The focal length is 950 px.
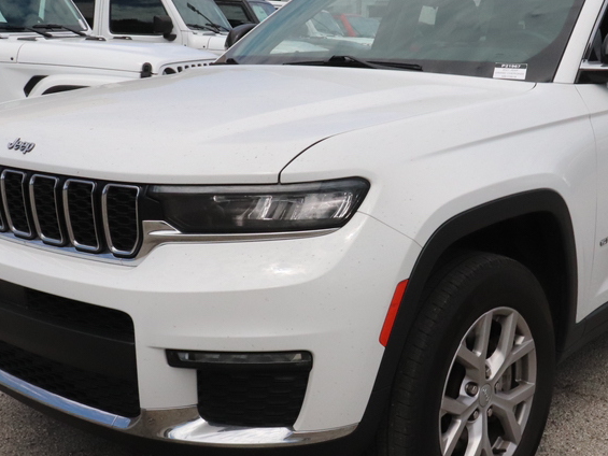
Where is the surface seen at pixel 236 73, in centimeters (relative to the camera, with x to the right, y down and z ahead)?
(-24, -56, 342)

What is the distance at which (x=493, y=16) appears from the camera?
3359 mm

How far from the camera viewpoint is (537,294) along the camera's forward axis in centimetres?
276

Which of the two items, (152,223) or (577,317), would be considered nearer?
(152,223)

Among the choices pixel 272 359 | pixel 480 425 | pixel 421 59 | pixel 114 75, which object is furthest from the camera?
pixel 114 75

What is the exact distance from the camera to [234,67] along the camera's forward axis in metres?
3.68

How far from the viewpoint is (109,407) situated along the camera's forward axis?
2.49m

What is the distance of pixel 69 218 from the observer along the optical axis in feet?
8.06

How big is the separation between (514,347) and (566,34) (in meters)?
1.12

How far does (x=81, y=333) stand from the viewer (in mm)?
2389

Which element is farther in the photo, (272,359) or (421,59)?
(421,59)

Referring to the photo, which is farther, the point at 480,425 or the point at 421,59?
the point at 421,59

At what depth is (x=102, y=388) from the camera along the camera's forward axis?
98.2 inches

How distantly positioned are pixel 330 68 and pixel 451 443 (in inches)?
57.9

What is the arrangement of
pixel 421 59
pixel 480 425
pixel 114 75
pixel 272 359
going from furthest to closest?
1. pixel 114 75
2. pixel 421 59
3. pixel 480 425
4. pixel 272 359

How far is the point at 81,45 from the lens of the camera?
7639 mm

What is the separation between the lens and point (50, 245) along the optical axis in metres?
2.54

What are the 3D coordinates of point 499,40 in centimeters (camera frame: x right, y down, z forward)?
(69, -66, 325)

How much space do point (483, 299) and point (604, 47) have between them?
1.14 meters

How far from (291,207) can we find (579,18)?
152 centimetres

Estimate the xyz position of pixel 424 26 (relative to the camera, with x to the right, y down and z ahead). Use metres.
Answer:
(0.45, -0.76, 3.50)

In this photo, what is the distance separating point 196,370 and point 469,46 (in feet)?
5.32

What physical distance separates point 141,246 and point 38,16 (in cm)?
652
